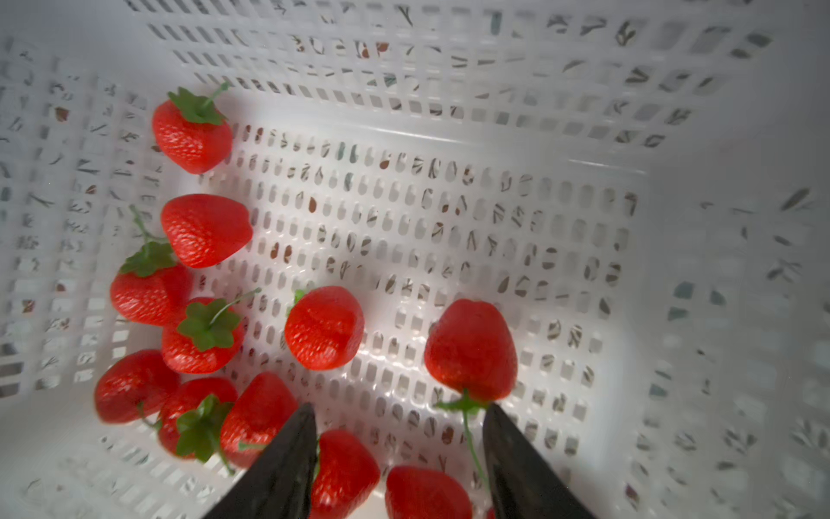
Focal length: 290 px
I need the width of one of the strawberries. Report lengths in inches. 1.6 inches
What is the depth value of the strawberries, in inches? 5.5 inches
